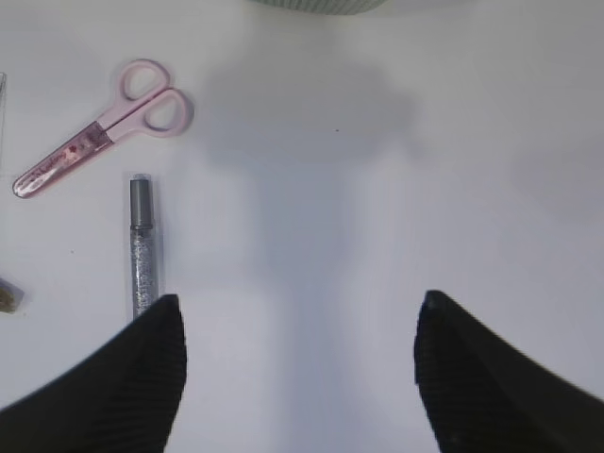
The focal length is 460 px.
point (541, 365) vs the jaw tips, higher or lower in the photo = lower
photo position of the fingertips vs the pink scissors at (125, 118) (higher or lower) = lower
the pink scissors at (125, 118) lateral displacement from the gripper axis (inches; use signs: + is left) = 4.3
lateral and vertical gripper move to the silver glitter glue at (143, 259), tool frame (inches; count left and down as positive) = [3.9, 3.2]
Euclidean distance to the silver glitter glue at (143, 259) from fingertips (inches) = 8.2
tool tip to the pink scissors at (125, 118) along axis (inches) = 8.1
